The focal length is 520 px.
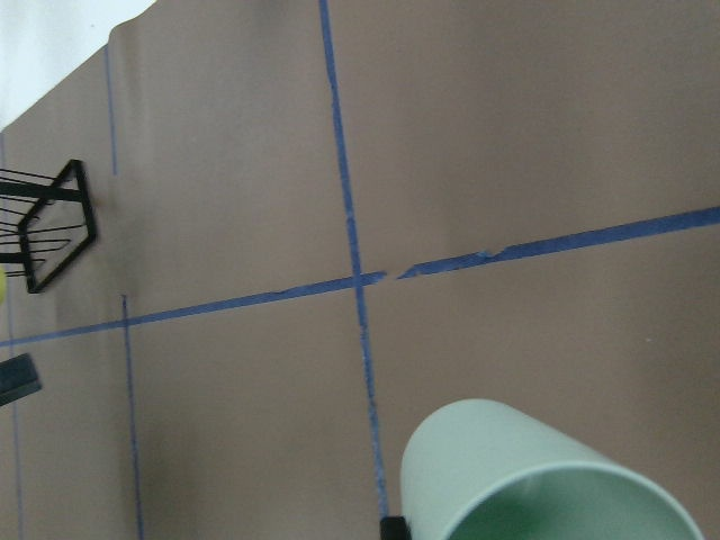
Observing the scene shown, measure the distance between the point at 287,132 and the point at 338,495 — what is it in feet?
1.155

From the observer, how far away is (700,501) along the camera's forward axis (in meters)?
0.310

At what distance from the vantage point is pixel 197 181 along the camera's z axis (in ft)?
1.997

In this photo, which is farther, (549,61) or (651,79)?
(549,61)

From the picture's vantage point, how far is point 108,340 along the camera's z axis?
733 mm

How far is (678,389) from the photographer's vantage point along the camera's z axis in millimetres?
317

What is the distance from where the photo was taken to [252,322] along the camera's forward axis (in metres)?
0.551

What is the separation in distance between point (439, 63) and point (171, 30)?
394mm

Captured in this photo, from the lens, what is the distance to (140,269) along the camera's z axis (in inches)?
26.97

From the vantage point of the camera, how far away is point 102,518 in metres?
0.742

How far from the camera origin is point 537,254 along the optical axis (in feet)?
1.211

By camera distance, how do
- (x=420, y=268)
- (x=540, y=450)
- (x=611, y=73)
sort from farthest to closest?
(x=420, y=268)
(x=611, y=73)
(x=540, y=450)

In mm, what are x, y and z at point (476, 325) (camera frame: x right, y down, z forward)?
(88, 44, 397)

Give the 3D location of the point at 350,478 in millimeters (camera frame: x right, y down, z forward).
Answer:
(-10, 191, 471)

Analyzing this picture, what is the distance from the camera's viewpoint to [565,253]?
0.357 metres

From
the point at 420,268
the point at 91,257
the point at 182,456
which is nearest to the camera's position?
the point at 420,268

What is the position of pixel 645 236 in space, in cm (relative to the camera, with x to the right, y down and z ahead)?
(17.9, -2.0, 32.8)

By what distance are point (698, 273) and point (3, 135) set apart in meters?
1.129

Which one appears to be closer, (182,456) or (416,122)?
(416,122)

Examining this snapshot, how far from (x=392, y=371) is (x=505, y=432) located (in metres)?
0.244

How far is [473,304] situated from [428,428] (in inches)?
7.06

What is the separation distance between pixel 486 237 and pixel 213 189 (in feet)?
1.103

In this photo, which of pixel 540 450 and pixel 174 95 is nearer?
pixel 540 450
